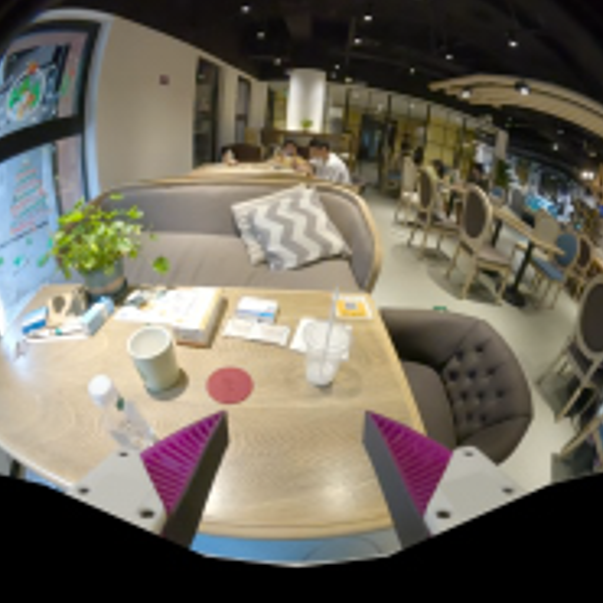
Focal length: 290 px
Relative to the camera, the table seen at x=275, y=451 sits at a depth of 0.4 meters.
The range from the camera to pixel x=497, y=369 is 0.7 meters.
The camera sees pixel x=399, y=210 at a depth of 4.0 meters.
